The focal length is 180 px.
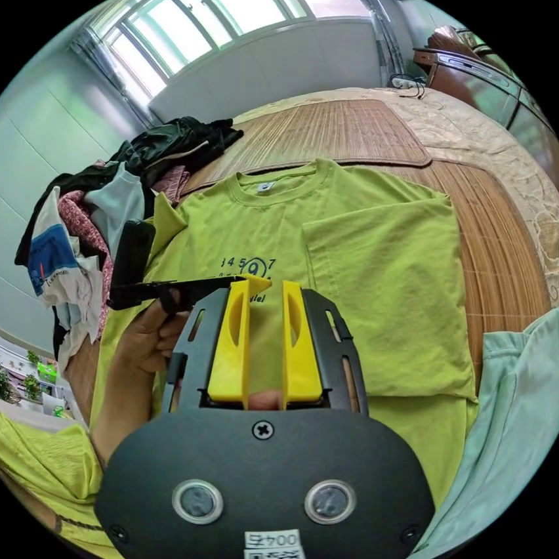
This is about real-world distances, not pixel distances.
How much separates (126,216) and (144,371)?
0.472 m

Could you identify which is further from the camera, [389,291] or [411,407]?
[389,291]

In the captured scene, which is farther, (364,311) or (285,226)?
(285,226)

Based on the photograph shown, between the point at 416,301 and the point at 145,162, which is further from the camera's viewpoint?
the point at 145,162

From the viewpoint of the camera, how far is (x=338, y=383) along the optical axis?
62 millimetres

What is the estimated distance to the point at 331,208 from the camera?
0.300 m

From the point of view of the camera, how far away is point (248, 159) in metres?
0.499

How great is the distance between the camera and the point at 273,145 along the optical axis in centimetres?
49.6

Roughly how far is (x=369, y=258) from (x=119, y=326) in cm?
54.3

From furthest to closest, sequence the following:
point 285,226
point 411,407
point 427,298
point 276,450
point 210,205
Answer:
point 210,205, point 285,226, point 427,298, point 411,407, point 276,450

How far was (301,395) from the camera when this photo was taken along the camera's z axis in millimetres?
59

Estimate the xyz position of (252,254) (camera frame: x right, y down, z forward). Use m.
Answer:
(-0.045, -0.042, 0.303)

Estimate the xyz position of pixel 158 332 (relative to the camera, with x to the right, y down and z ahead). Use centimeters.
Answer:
(-13.5, 5.9, 17.1)

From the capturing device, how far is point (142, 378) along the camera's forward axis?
0.178m

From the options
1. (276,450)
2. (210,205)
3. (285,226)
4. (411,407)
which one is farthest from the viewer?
(210,205)

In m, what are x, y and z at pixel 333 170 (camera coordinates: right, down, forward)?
(0.113, -0.222, 0.332)

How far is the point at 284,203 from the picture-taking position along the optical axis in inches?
13.39

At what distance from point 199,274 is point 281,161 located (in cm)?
34.9

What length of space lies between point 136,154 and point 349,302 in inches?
33.59

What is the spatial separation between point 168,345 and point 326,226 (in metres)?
0.269

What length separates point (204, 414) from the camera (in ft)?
0.144

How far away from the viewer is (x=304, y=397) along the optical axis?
0.191 feet

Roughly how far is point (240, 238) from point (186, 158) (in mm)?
554
